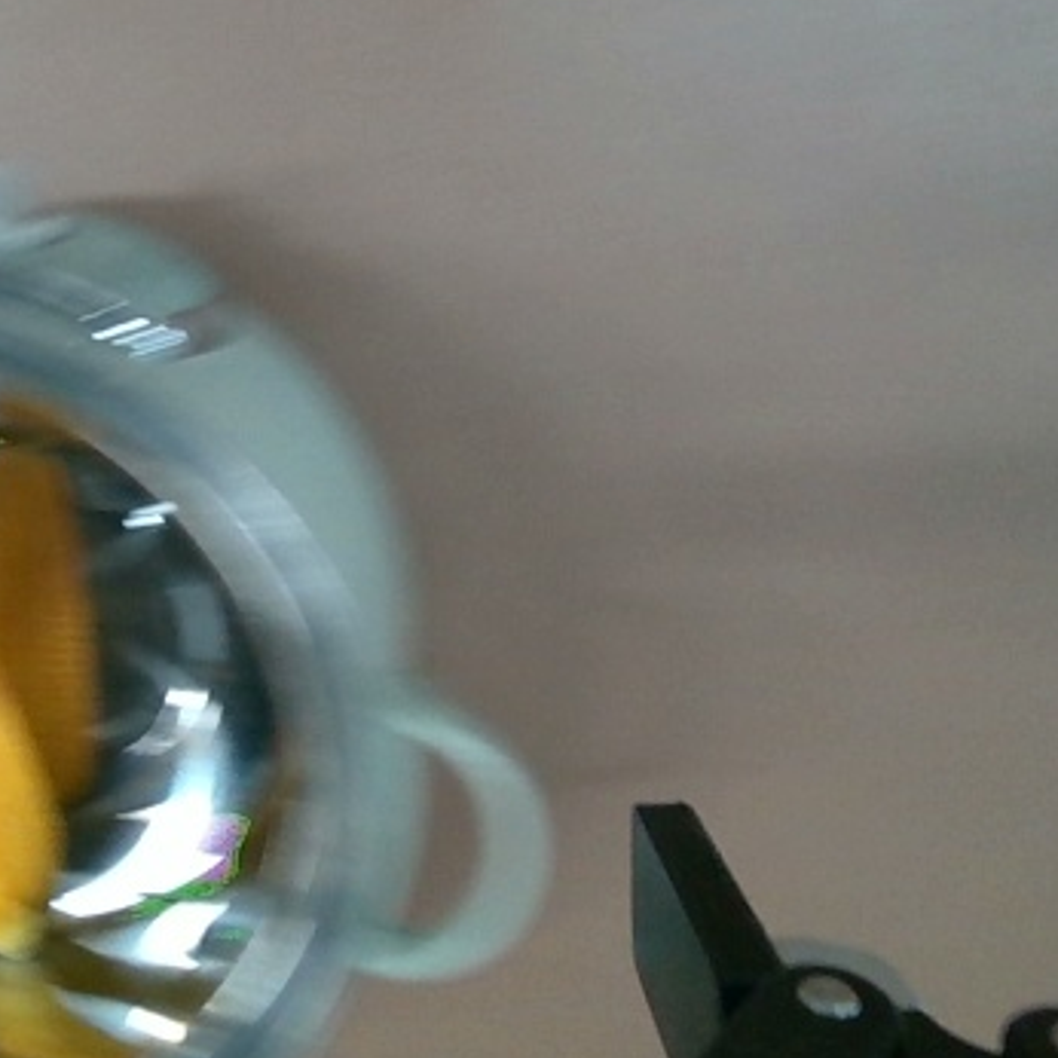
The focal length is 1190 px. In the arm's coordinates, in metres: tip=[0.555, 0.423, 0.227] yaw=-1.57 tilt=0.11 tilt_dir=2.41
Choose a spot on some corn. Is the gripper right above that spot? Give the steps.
Corn: pixel (25, 573)
Where the gripper would land: (379, 445)
Gap right in the picture ≈ -0.086 m
Gap up in the picture ≈ -0.013 m
Picture right, in the arm's axes = (cos(yaw), sin(yaw)) = (cos(-1.57), sin(-1.57)) = (0.001, -1.000)
Picture up, in the arm's axes = (-sin(yaw), cos(yaw)) = (1.000, 0.001)
Move = gap right × picture right + gap up × picture up = -0.086 × (0.001, -1.000) + (-0.013) × (1.000, 0.001) = (-0.013, 0.086) m
Goal = tip + move = (0.555, 0.423) + (-0.013, 0.086) = (0.542, 0.509) m
Distance to move = √((-0.013)² + 0.086²) = 0.087 m
Lined up (within 0.02 m)? 0.087 ≥ 0.02, so no
